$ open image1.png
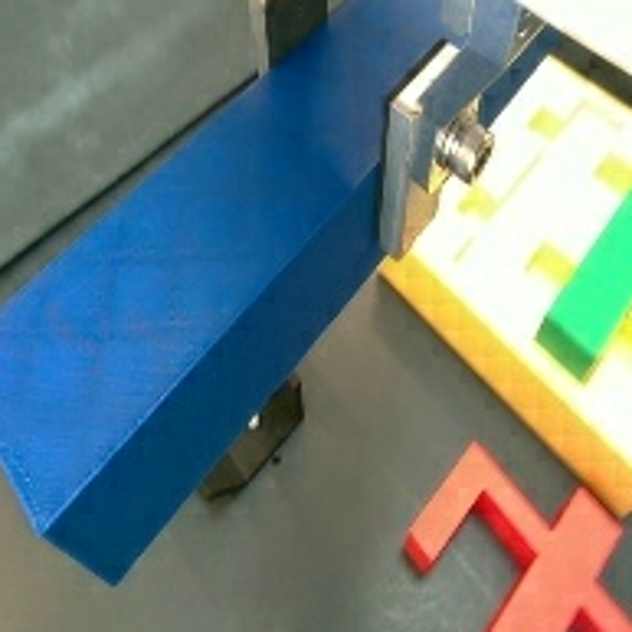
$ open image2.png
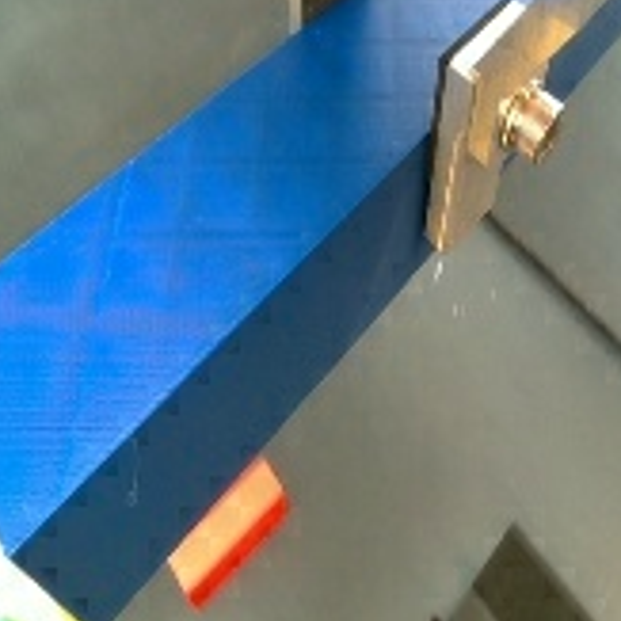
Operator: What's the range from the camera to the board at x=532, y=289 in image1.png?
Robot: 373 millimetres
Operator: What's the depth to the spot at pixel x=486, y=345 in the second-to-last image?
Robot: 379 millimetres
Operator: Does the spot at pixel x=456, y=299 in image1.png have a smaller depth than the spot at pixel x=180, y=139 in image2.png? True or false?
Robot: False
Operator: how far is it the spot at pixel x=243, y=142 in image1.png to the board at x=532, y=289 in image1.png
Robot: 310 millimetres
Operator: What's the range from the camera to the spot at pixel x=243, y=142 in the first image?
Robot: 118 millimetres
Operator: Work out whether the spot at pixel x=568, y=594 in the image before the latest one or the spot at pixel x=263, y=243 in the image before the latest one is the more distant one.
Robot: The spot at pixel x=568, y=594 in the image before the latest one
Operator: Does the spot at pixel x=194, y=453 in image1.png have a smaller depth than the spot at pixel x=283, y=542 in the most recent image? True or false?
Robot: True
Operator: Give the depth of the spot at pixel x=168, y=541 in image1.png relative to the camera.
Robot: 363 millimetres
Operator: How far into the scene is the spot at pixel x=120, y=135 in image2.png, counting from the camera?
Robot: 430 millimetres
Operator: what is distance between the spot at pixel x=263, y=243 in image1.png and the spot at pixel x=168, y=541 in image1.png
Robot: 303 millimetres
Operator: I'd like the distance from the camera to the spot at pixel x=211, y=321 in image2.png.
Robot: 114 millimetres
